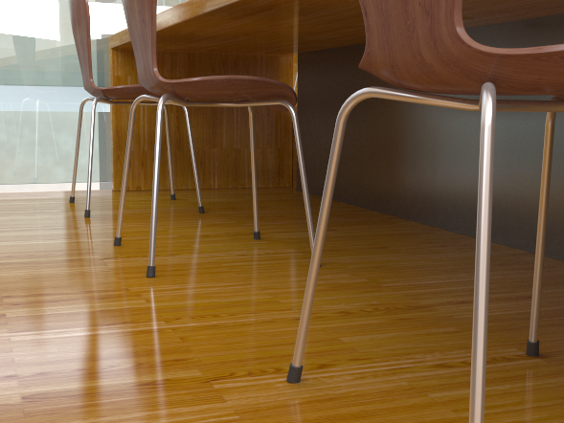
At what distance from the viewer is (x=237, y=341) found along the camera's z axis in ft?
4.09

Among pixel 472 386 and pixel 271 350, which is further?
pixel 271 350

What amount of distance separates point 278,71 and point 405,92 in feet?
8.85

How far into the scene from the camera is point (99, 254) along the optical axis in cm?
197

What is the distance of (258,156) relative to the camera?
3.59 meters

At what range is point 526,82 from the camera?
749 millimetres

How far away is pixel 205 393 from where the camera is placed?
1017 mm

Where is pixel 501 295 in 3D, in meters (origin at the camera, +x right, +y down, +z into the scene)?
(0.41, 0.16, 1.57)

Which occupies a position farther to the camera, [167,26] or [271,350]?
[167,26]

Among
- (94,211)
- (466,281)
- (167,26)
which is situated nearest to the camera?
(466,281)

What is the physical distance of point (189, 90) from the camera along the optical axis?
176 cm

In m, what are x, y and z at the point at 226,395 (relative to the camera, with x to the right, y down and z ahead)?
(-0.07, 0.22, 1.01)

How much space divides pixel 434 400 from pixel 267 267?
861 millimetres

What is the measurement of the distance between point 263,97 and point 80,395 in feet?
3.32

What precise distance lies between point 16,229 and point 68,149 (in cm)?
106

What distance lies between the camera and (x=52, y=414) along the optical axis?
0.95 m

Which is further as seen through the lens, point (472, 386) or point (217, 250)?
point (217, 250)

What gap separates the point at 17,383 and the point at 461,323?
2.26 feet

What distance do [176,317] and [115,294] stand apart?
8.4 inches

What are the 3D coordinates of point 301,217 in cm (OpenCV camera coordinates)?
(6, 2, 266)

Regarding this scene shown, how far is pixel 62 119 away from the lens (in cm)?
335

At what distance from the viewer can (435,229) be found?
243 cm

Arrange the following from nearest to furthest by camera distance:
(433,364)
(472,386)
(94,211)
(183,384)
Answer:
(472,386) < (183,384) < (433,364) < (94,211)
